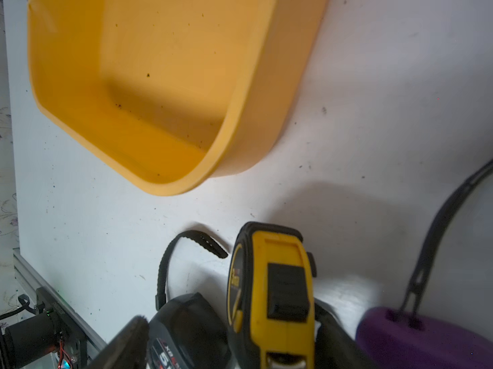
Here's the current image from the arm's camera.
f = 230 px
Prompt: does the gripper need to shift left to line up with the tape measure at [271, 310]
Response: no

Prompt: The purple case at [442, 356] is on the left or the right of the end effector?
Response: right

